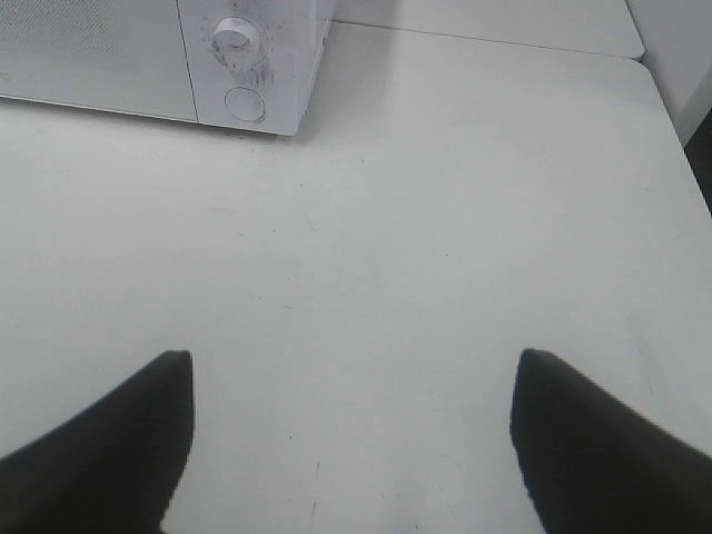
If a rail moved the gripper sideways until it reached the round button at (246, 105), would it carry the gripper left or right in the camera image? Left.
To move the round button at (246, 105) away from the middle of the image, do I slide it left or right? Left.
